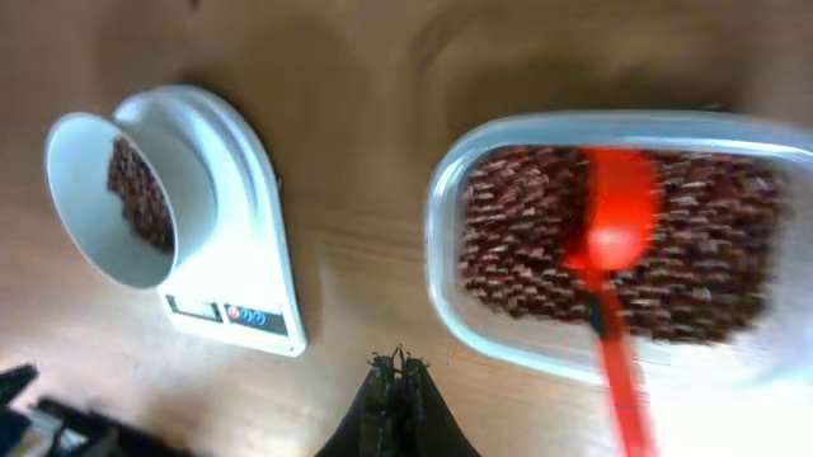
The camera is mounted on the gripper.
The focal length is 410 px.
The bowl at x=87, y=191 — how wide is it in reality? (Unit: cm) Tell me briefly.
11.7 cm or so.
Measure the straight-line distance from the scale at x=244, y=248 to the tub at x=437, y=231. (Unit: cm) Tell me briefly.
About 17.5 cm apart.
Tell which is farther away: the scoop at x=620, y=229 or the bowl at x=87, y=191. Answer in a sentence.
I think the bowl.
